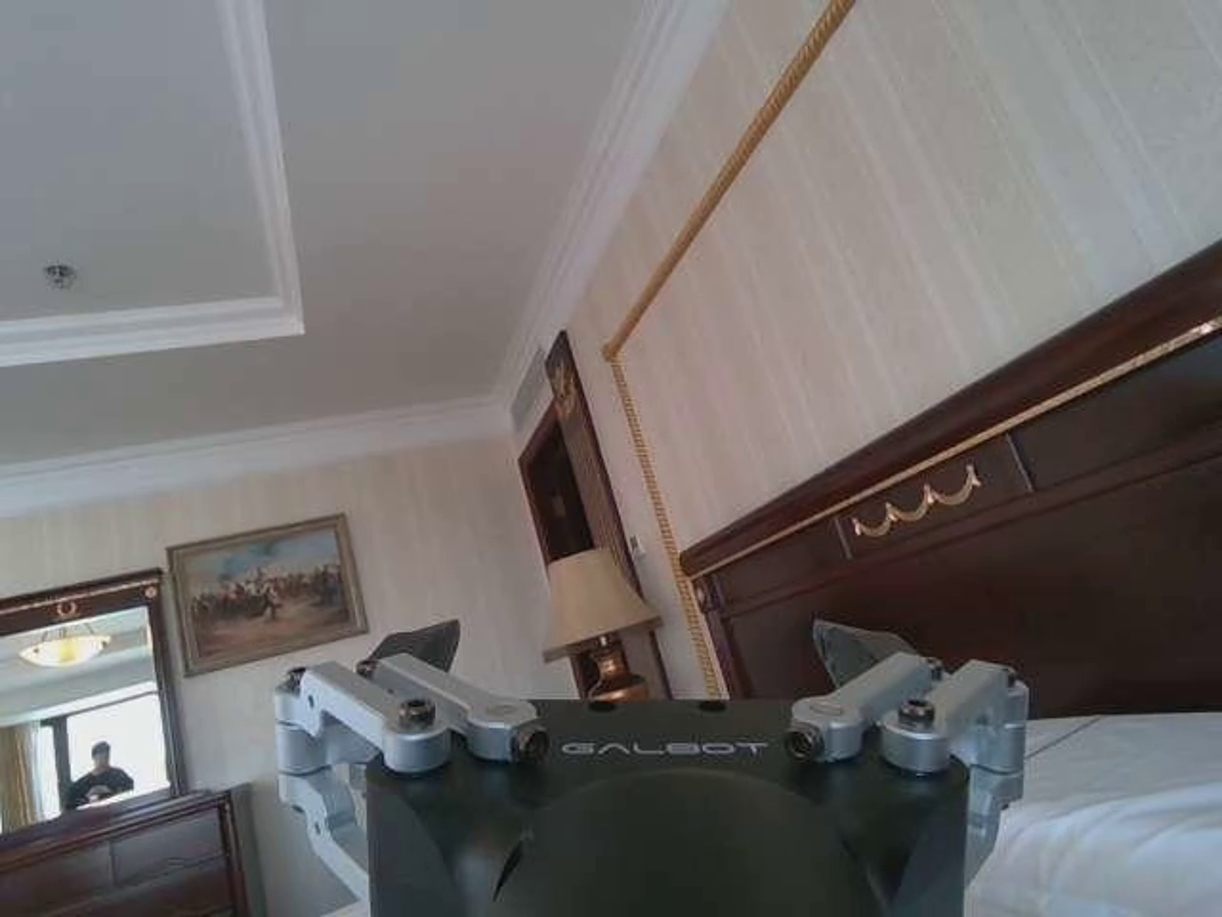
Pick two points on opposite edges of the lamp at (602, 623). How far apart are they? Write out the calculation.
Actual span ~ 32.9 cm
Edge pixels: (550, 621), (643, 625)
Span in pixels = sqrt((643 - 550)**2 + (625 - 621)**2) = 93 px
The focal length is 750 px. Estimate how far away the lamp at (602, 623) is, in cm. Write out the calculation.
Distance from the camera = focal length * actual span / span in pixels = 750 * 32.9 / 93 = 265.3 cm
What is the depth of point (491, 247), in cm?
284.5
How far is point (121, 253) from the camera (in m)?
2.463
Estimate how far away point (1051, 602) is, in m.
1.185
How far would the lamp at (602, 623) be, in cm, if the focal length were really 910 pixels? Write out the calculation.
Distance from the camera = focal length * actual span / span in pixels = 910 * 32.9 / 93 = 321.9 cm
